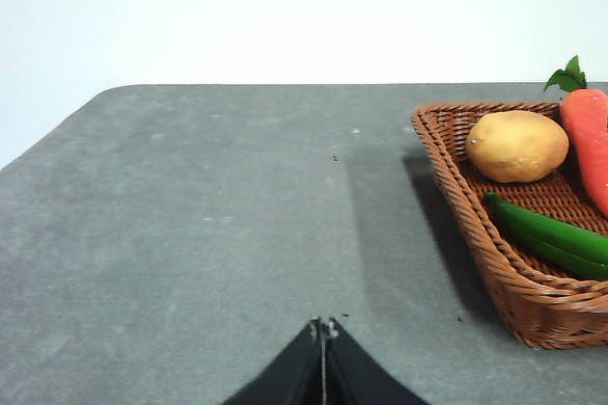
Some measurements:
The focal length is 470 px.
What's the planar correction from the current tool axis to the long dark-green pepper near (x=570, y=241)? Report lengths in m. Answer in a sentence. The in-plane displacement from the gripper axis to the long dark-green pepper near (x=570, y=241) amounts to 0.162m to the right and 0.039m down.
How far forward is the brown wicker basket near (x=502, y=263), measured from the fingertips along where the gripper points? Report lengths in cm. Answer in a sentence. In the gripper's forward direction, the gap from the tips to the brown wicker basket near (x=502, y=263) measures 11.8cm.
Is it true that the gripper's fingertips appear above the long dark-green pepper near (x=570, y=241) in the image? No.
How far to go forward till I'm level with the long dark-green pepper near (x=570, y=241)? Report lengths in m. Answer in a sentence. The approach-axis offset between the TCP and the long dark-green pepper near (x=570, y=241) is 0.175m.
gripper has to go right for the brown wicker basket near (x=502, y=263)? yes
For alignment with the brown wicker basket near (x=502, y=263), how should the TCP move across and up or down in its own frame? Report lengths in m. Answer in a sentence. The in-plane displacement from the gripper axis to the brown wicker basket near (x=502, y=263) amounts to 0.096m to the right and 0.029m down.
